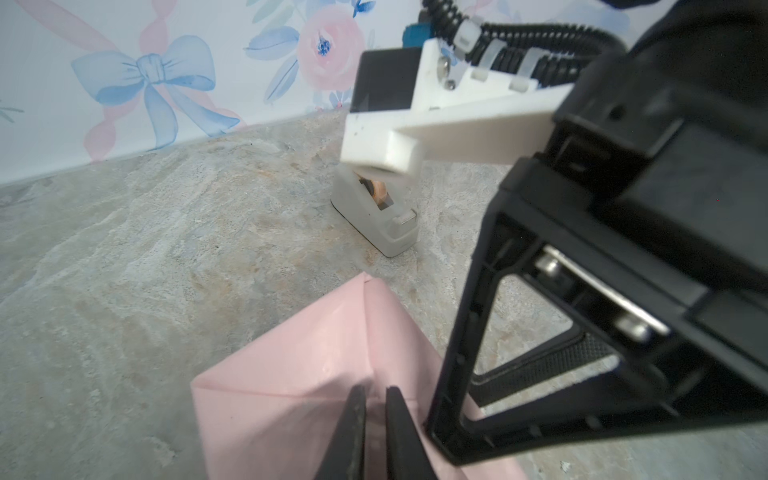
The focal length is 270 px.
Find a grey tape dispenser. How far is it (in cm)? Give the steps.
Pixel: (374, 213)
Endpoints: (336, 170), (413, 244)
Span in pixels = √((413 - 336)² + (244 - 170)²) = 107 px
Real span ≈ 12.0 cm
Distance = focal length · real span / span in pixels = 270 · 12.0 / 107 = 30.3 cm
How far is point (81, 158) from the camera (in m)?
0.333
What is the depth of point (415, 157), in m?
0.108
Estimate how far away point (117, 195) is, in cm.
29.9
